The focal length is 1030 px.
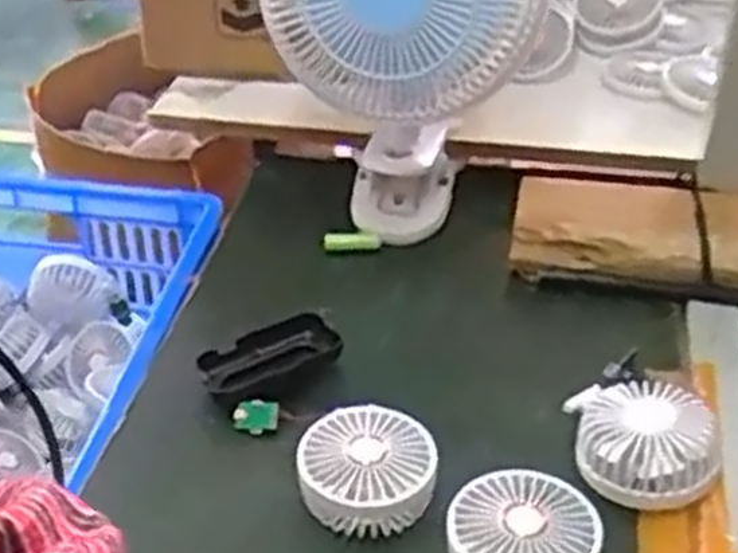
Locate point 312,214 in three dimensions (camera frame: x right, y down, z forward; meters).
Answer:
(-0.064, -0.070, 1.167)

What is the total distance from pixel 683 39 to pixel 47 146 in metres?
0.850

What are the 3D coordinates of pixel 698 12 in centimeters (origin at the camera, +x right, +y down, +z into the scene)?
(32.8, -26.4, 109.4)

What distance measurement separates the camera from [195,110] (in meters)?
1.056

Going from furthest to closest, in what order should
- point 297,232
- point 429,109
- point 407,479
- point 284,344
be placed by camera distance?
point 297,232 → point 429,109 → point 284,344 → point 407,479

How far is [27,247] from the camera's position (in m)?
1.076

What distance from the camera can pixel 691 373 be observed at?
2.487ft

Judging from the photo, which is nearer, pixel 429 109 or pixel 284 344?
pixel 284 344

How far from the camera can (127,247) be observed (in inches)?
42.39

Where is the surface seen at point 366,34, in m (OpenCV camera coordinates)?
(-0.003, -0.182, 0.793)

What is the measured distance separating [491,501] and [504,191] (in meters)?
0.427

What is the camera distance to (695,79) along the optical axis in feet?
3.239

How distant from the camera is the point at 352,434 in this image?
2.182 feet

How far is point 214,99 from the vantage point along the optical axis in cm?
106.1

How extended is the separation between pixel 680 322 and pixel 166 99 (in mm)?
568

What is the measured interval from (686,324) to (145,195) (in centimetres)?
54.5

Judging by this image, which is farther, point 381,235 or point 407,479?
point 381,235

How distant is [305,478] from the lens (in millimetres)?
650

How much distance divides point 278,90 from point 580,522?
56.3 cm

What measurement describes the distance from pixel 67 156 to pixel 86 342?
16.96 inches

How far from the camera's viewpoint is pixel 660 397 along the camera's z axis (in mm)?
700

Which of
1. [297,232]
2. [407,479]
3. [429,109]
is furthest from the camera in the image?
[297,232]

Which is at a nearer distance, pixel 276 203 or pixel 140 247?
pixel 140 247
